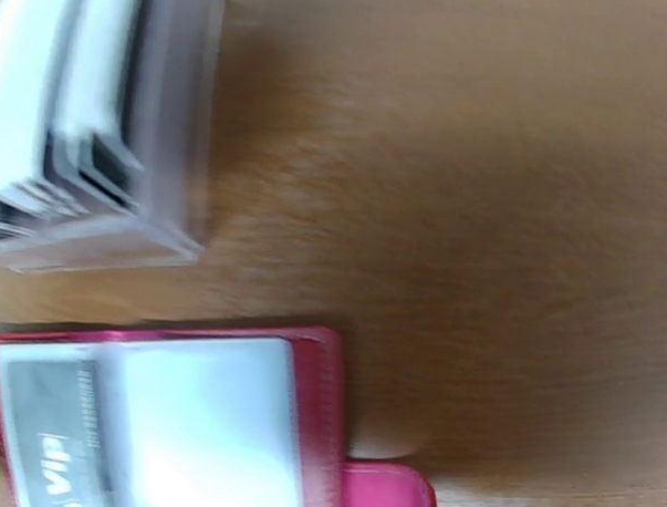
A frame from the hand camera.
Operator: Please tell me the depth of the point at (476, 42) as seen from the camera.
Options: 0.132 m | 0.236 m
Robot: 0.132 m
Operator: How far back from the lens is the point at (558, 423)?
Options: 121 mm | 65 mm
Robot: 121 mm
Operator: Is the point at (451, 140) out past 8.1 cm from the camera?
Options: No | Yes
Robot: Yes
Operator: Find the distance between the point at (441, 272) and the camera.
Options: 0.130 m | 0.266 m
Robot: 0.130 m
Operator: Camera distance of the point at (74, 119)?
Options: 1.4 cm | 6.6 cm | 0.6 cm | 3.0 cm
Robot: 6.6 cm
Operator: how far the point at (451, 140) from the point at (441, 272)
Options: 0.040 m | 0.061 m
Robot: 0.040 m
